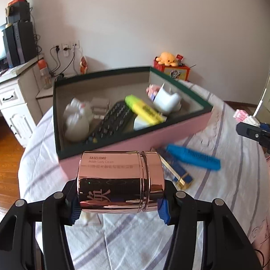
<question>Estimate the distance between the camera and the white cup located at (166, 101). Use a full sentence.</question>
<answer>The estimated depth of the white cup located at (166, 101) from the camera is 259 mm.</answer>
<question>depth of the yellow highlighter located at (144, 109)
Use a full sentence.</question>
<answer>Relative to the camera, the yellow highlighter located at (144, 109) sits at a depth of 231 mm.</answer>
<question>At what distance from the camera does the striped tablecloth located at (220, 186) appear? Use a full sentence.</question>
<answer>The striped tablecloth located at (220, 186) appears at a camera distance of 176 mm.</answer>
<question>From the viewpoint of this shot, is the blue marker located at (193, 158) under 300 mm away?</question>
<answer>Yep</answer>
